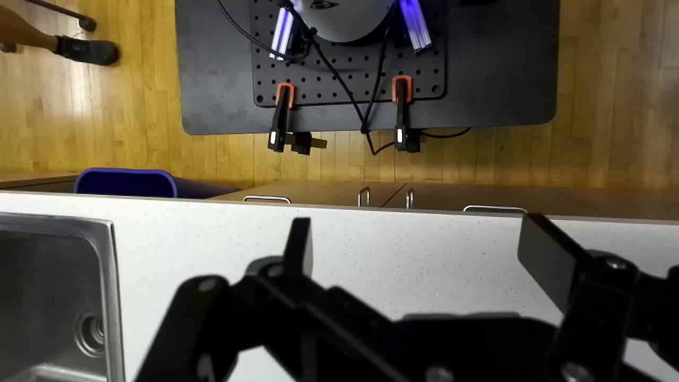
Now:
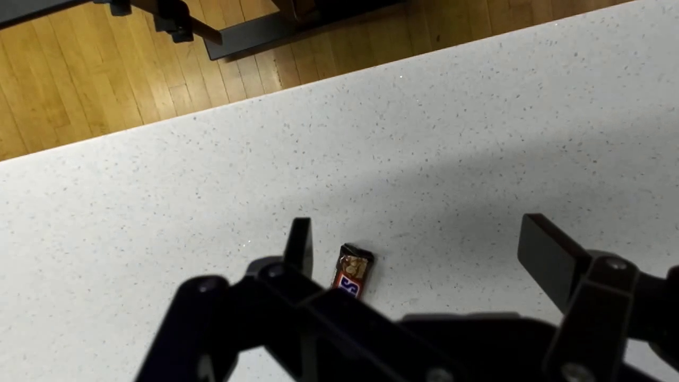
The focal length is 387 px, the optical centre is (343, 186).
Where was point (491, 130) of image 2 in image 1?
[462, 267]
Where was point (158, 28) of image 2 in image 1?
[292, 150]
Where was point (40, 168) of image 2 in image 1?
[210, 211]
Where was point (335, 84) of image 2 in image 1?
[378, 215]
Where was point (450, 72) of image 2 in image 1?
[445, 228]
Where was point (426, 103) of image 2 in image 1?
[427, 241]
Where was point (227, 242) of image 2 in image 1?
hidden
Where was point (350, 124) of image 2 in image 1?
[381, 239]
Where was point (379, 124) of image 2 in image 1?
[397, 244]
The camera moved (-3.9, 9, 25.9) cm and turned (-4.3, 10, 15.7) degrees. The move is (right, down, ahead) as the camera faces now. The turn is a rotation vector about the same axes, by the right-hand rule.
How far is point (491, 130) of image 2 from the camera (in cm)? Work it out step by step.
In image 1: (462, 267)
Lens distortion: small
Corrected for the turn = (462, 267) rotated by (4.3, -10, -15.7) degrees = (404, 210)
Parallax in x = 404 - 491 = -87 px
Pixels from centre = 404 - 343 = 61 px
Depth = (focal length × move right - pixels from centre × move ahead) / parallax = (387 × (-3.9) - 61 × 25.9) / (-87) = (-1509.3 - 1579.9) / (-87) = -3089.2 / (-87) = 35.5 cm
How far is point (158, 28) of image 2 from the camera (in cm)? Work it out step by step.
In image 1: (292, 150)
Lens distortion: small
Corrected for the turn = (292, 150) rotated by (4.3, -10, -15.7) degrees = (208, 144)
Parallax in y = 144 - 28 = 116 px
Pixels from centre = 144 - 186 = -42 px
Depth = (focal length × move down - pixels from centre × move ahead) / parallax = (387 × 9 - (-42) × 25.9) / 116 = (3483 - (-1087.8)) / 116 = 4570.8 / 116 = 39.4 cm
